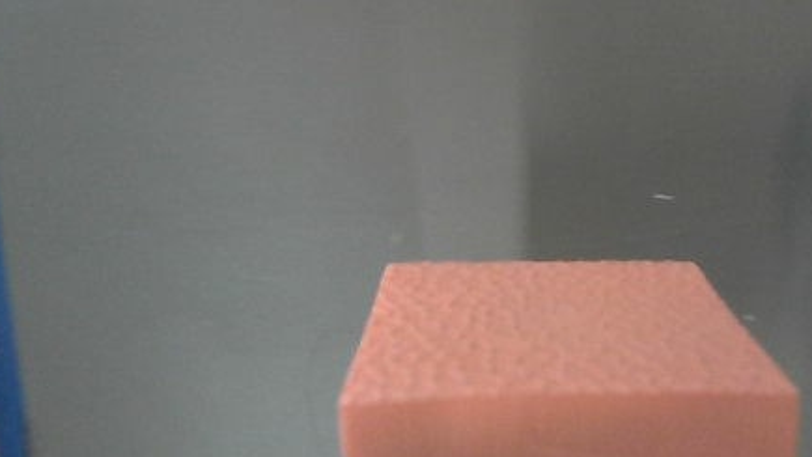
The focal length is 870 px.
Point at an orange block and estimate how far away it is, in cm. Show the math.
Pixel: (566, 428)
Edges: (342, 428), (796, 428)
Span in pixels = 796 - 342 = 454 px
Real span ≈ 6.3 cm
Distance = focal length · real span / span in pixels = 870 · 6.3 / 454 = 12.1 cm
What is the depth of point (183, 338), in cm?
23.5
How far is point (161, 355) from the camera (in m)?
0.235
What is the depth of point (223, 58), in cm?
22.9
